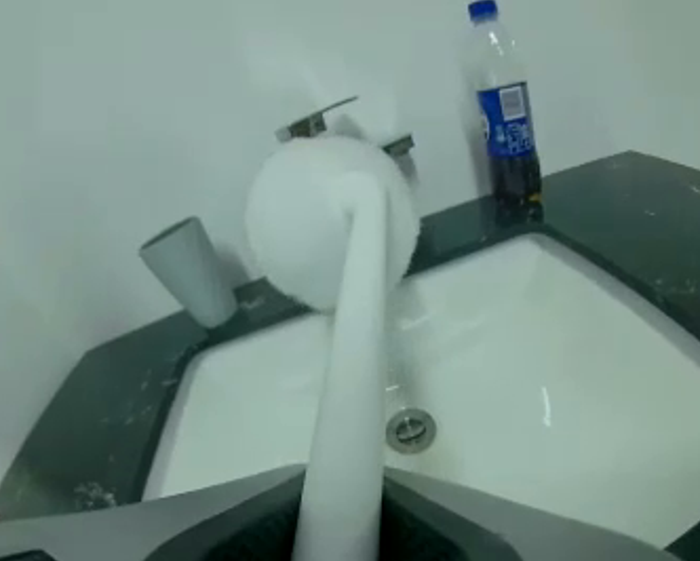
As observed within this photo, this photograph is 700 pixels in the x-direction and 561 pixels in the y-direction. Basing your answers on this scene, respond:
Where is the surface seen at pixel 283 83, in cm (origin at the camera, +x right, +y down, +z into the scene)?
(-8.5, -25.9, 38.0)

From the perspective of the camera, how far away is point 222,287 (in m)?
0.39

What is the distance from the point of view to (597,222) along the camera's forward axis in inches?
13.28

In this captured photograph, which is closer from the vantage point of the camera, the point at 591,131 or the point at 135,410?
the point at 135,410

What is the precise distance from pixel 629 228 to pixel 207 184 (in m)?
0.55

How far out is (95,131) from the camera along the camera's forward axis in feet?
1.17

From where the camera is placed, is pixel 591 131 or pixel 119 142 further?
pixel 591 131

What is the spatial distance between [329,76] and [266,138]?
11.7 centimetres

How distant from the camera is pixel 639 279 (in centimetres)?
24.3

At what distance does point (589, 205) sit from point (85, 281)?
786 millimetres

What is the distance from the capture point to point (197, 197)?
0.43 m

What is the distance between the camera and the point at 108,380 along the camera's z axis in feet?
1.31

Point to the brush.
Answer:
(338,374)

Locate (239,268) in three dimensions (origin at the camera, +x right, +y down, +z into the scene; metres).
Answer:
(-0.176, -0.019, 0.492)

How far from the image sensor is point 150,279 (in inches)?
18.89

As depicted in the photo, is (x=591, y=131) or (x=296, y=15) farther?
(x=591, y=131)

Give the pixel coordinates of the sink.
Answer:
(578, 374)

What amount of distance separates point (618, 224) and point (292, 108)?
0.44 metres

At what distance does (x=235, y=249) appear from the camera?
1.566 ft
